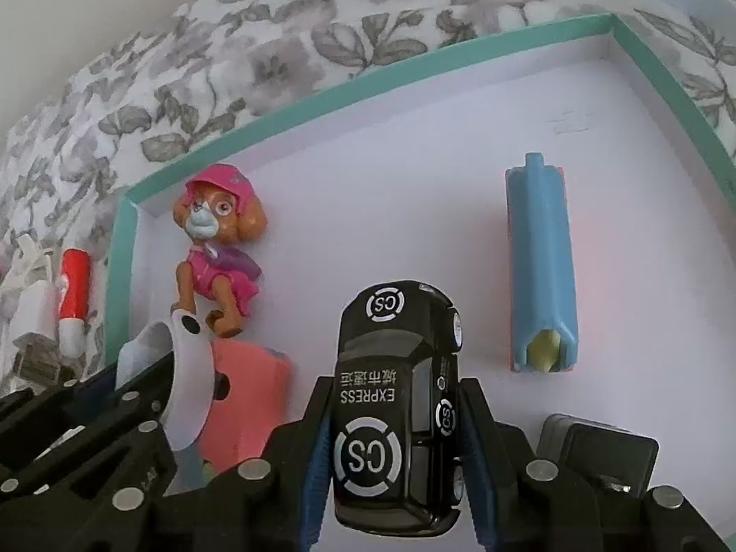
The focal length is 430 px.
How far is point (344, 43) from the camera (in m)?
0.24
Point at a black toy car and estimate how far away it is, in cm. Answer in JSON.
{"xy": [399, 413], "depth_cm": 9.5}
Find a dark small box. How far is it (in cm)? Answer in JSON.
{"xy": [611, 455], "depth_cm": 8.9}
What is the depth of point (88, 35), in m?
0.38
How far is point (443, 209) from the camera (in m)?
0.18
